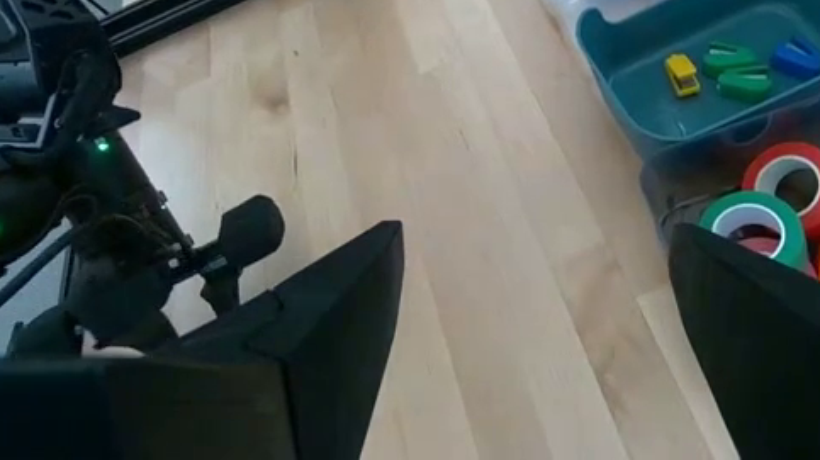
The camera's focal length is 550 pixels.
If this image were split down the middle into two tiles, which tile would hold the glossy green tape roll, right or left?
Right
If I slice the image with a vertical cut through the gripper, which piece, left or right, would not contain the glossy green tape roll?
Left
